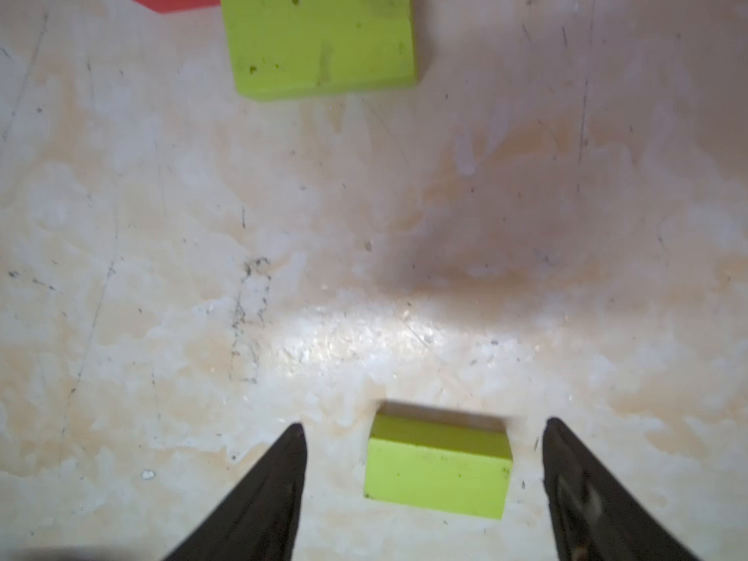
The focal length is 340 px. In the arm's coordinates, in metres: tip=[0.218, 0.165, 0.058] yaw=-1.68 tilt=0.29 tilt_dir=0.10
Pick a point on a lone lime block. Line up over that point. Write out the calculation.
Lone lime block: at (437, 472)
Going straight down, the gripper lands at: (427, 360)
Error right in the image ≈ 0.005 m
Error up in the image ≈ -0.040 m
Image right, in the arm's axes = (cos(yaw), sin(yaw)) = (cos(-1.68), sin(-1.68)) = (-0.109, -0.994)
Image up, in the arm's axes = (-sin(yaw), cos(yaw)) = (0.994, -0.109)
Move = error right · image right + error up · image up = 0.005 · (-0.109, -0.994) + (-0.040) · (0.994, -0.109) = (-0.040, -0.001) m
Target = tip + move = (0.218, 0.165) + (-0.040, -0.001) = (0.178, 0.164) m
Length of the move = √((-0.040)² + (-0.001)²) = 0.040 m
Lined up to begin with (within 0.02 m)? 0.040 ≥ 0.02, so no
